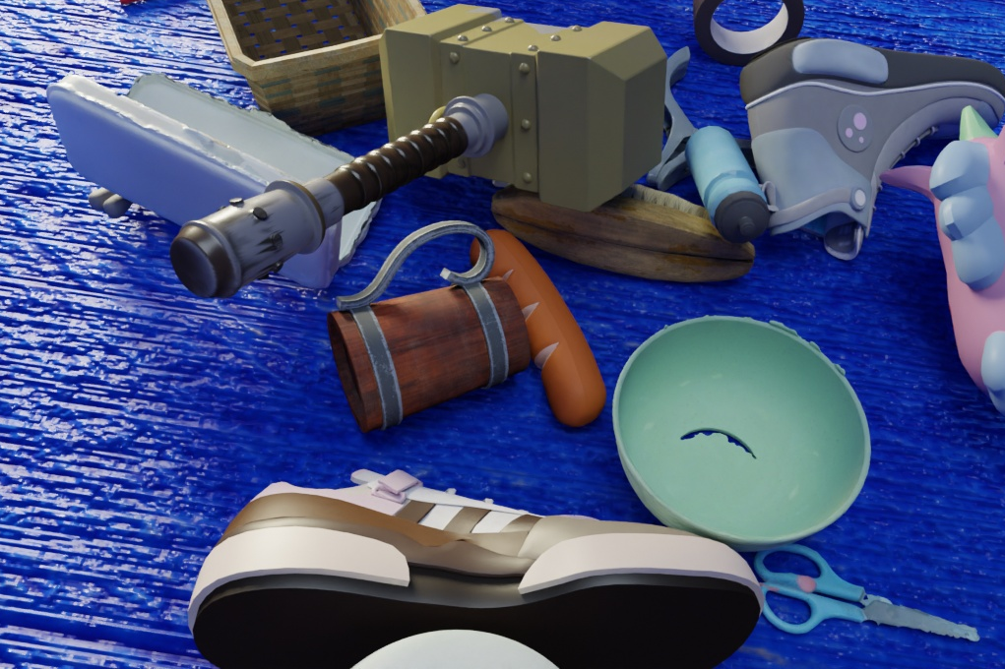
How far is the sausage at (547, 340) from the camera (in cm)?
61.9
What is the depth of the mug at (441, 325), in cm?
57.2
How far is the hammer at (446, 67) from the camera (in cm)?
53.5
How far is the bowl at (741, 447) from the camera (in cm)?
55.3
